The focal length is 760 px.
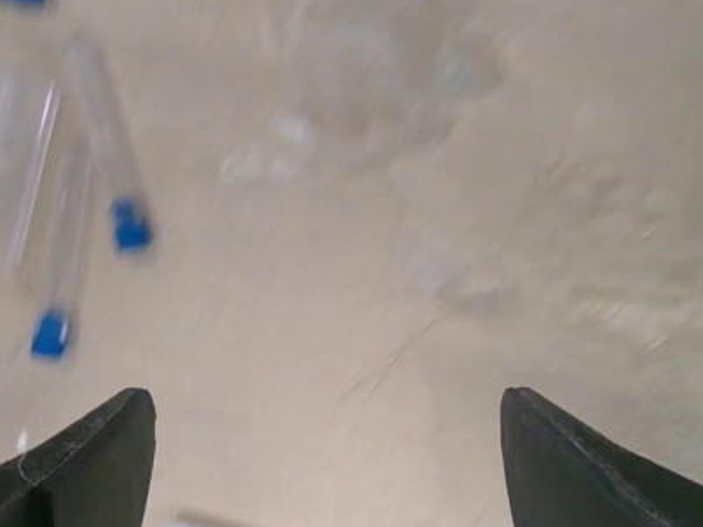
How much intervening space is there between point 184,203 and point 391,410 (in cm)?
11.7

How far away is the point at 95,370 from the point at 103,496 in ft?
0.684

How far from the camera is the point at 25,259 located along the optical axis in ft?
1.021

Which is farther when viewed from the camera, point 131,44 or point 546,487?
point 131,44

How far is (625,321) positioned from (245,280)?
148 mm

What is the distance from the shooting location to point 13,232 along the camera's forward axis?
1.021 feet

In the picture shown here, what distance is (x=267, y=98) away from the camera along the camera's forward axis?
0.299 m

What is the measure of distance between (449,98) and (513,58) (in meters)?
0.028

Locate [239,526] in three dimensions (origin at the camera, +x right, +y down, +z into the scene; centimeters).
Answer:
(-4.6, 10.9, 30.6)

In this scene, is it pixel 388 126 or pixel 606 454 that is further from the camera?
pixel 388 126

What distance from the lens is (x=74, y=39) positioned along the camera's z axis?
0.306 meters

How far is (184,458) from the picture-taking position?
1.007ft

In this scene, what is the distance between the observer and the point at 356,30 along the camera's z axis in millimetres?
295

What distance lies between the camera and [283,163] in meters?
0.300

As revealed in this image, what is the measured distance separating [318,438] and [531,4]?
184 mm

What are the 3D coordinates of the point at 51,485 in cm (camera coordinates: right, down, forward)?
(-3.8, 2.8, 9.3)

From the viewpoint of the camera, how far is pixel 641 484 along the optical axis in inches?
3.69

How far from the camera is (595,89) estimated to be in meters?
0.287

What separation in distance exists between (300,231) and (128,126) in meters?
0.081

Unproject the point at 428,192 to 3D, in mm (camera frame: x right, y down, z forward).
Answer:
(29, -27, 294)
